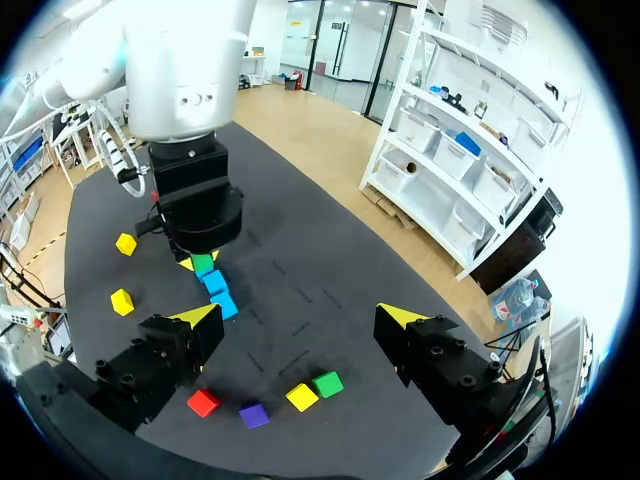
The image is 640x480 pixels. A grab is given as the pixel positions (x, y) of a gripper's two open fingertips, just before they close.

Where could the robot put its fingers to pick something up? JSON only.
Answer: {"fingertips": [[307, 392], [340, 375]]}

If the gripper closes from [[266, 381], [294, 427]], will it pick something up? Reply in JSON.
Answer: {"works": false, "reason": "misses"}

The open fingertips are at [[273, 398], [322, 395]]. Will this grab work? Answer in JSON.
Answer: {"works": false, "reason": "blocked"}

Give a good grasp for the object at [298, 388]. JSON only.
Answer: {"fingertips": [[286, 380], [311, 414]]}

